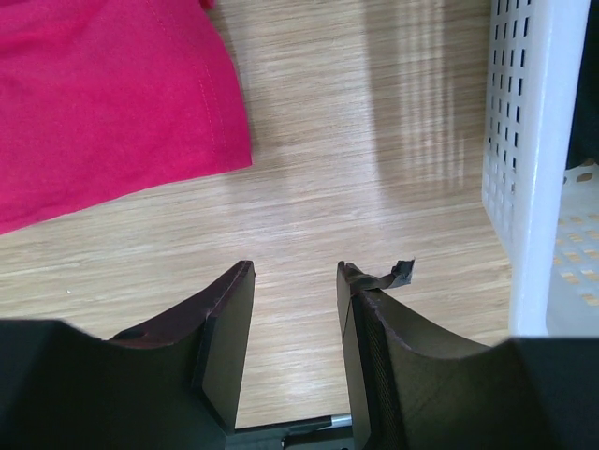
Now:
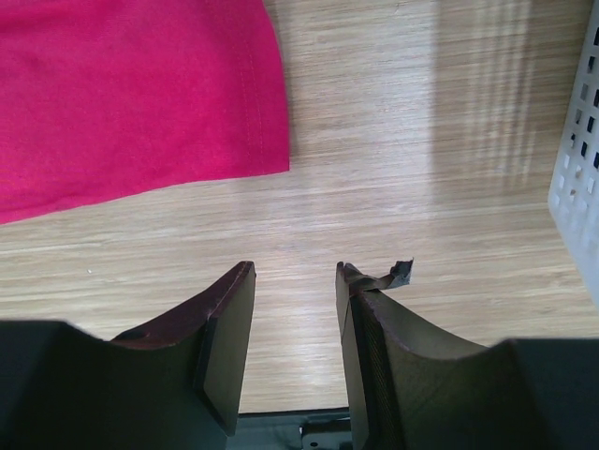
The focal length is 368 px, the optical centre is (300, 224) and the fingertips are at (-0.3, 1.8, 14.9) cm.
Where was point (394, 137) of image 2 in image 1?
[342, 150]
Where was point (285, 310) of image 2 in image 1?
[258, 319]
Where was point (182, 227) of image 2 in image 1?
[156, 243]
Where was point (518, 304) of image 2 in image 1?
[473, 298]
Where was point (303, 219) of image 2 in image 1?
[268, 229]
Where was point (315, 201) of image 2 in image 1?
[277, 211]
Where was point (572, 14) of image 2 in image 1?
[476, 41]
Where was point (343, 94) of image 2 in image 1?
[294, 114]
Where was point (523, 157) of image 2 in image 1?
[457, 162]
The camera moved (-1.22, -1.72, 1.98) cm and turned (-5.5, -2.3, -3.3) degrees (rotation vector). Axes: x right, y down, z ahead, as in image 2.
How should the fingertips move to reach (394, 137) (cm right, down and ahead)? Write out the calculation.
Match in image 1: (342, 150)
Lens distortion: small
Without the rotation = (342, 150) rotated by (5.5, 2.3, 3.3) degrees = (364, 115)
Disparity in x = 364 - 394 = -30 px
Pixels from centre = 364 - 300 = 64 px
Depth = (focal length * move right - pixels from centre * move ahead) / disparity = (368 * (-1.22) - 64 * 1.98) / (-30) = (-448.96 - 126.72) / (-30) = -575.68 / (-30) = 19.2 cm
Right of the camera = (x - centre x) * depth / focal length = (394 - 300) * 19.2 / 368 = 4.9 cm
Down from the camera = (y - centre y) * depth / focal length = (137 - 224) * 19.2 / 368 = -4.5 cm
From the fingertips = (right, down, depth) - fingertips = (4.9, -4.5, 19.2) - (-0.3, 1.8, 14.9) = (5.2, -6.3, 4.3) cm
Between the fingers? no
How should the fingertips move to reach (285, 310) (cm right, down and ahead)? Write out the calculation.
Match in image 1: (258, 319)
Lens distortion: small
Without the rotation = (258, 319) rotated by (5.5, 2.3, 3.3) degrees = (269, 280)
Disparity in y = 280 - 310 = -30 px
Pixels from centre = 280 - 224 = 56 px
Depth = (focal length * move down - pixels from centre * move ahead) / disparity = (368 * (-1.72) - 56 * 1.98) / (-30) = (-632.96 - 110.88) / (-30) = -743.84 / (-30) = 24.8 cm
Right of the camera = (x - centre x) * depth / focal length = (285 - 300) * 24.8 / 368 = -1.0 cm
Down from the camera = (y - centre y) * depth / focal length = (310 - 224) * 24.8 / 368 = 5.8 cm
From the fingertips = (right, down, depth) - fingertips = (-1.0, 5.8, 24.8) - (-0.3, 1.8, 14.9) = (-0.7, 4.0, 9.9) cm
Between the fingers? no
